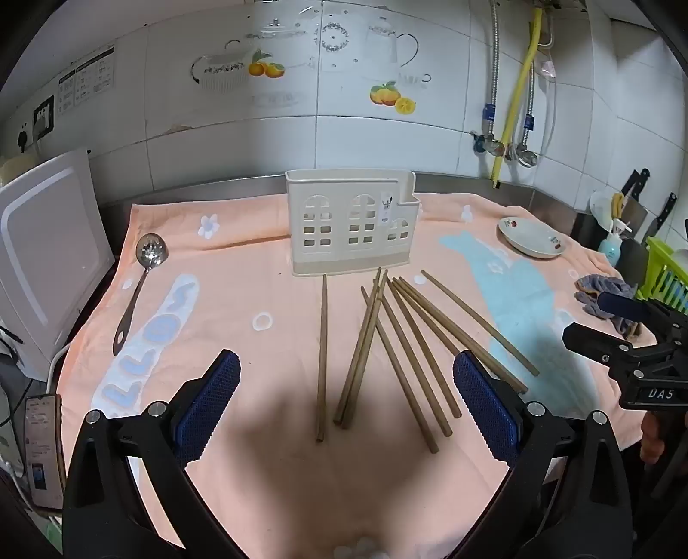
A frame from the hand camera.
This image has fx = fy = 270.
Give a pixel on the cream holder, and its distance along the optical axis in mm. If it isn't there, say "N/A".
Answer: (x=351, y=224), 353 mm
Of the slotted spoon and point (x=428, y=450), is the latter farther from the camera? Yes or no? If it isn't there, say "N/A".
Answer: no
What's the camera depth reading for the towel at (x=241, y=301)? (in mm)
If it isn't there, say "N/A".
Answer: approx. 330 mm
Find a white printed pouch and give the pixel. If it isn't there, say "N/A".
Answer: N/A
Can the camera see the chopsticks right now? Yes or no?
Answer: yes
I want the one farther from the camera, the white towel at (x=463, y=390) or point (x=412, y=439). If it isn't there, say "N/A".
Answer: N/A
